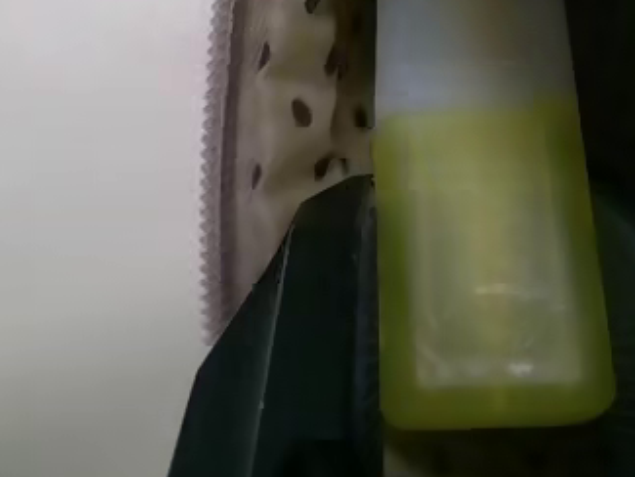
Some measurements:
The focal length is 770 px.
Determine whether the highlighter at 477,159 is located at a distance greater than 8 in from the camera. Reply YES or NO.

NO.

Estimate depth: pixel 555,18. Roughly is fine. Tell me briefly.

In this image, the depth of pixel 555,18 is roughly 4 in.

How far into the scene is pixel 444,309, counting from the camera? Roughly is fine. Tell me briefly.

Pixel 444,309 appears at a camera distance of 3 in.

